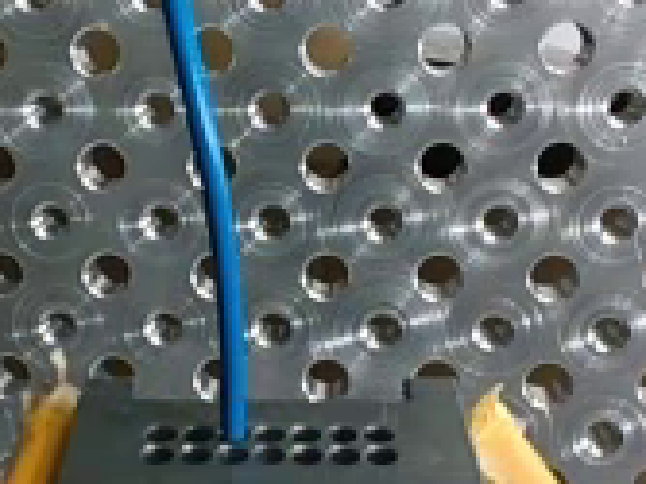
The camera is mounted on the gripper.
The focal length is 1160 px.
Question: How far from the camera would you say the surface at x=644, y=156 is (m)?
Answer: ~0.203m.

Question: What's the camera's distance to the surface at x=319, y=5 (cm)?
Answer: ~19.8cm.

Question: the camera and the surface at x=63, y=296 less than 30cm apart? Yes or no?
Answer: Yes.

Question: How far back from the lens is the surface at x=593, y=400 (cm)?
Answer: ~21.4cm.

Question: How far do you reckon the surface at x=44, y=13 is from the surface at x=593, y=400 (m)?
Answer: ~0.119m.

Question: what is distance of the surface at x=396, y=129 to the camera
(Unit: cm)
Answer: ~20.3cm.

